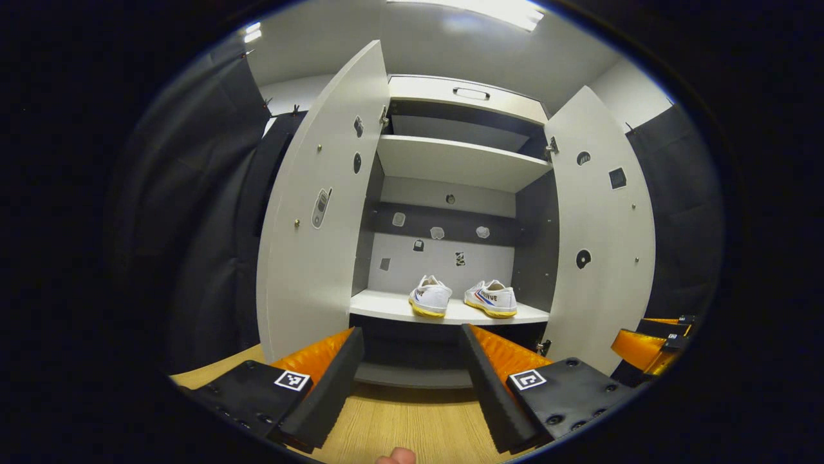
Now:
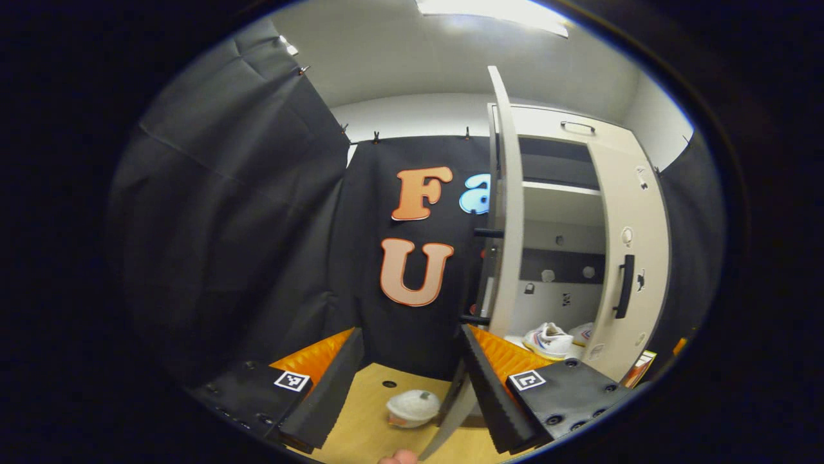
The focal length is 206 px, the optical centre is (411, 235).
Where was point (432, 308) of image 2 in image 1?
hidden
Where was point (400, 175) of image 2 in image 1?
hidden
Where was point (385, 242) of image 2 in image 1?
hidden
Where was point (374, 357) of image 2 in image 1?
hidden
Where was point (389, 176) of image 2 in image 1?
hidden
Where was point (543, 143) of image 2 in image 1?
[433, 110]
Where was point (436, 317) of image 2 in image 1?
hidden
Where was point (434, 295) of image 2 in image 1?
hidden
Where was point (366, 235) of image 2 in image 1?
hidden
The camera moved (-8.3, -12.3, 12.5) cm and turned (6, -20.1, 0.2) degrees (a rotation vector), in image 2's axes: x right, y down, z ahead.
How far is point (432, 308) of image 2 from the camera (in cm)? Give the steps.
Match in image 1: hidden, so can't triangulate
Estimated depth: about 85.1 cm
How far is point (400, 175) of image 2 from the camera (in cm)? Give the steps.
Match in image 1: hidden, so can't triangulate
Estimated depth: about 101.3 cm
